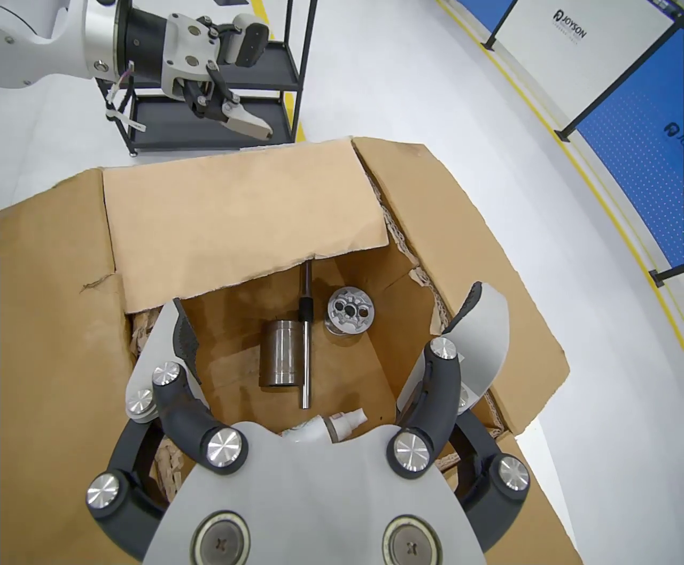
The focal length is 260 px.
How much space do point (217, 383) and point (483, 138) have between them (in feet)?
7.533

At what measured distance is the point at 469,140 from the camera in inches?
68.83

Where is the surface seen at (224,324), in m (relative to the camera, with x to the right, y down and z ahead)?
(-0.129, 0.058, 0.327)

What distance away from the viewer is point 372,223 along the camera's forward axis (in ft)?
0.793

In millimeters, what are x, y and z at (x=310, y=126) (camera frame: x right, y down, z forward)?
(-93, -871, 1444)

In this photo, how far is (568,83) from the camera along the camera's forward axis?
1.975m

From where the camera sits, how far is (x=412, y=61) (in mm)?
2008

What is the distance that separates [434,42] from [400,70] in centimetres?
87.1

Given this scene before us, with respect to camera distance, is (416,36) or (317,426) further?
(416,36)

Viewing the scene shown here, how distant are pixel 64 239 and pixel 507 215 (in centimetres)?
191.9

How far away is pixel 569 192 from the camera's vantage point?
1797 mm

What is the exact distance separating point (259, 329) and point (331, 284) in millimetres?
114

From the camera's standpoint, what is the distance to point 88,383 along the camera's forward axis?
5.98 inches

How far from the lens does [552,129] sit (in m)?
2.115

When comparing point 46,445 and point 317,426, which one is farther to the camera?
point 317,426

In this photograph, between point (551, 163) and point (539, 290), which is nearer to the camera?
point (539, 290)

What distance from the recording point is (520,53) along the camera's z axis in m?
2.269

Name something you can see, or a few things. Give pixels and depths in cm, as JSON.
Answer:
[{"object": "rod", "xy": [306, 342], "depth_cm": 30.5}]
